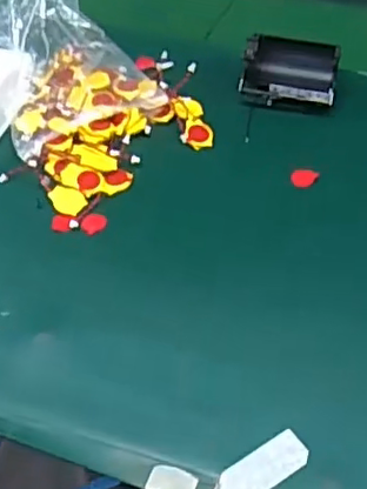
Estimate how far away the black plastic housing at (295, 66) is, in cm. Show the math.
Edges: (243, 68), (338, 68)
True size ≈ 7.2 cm
Size in the image = 338 - 243 = 95 px
Focal length ≈ 680 px
Depth = focal length × true size / size in the image = 680 × 7.2 / 95 = 51.5 cm
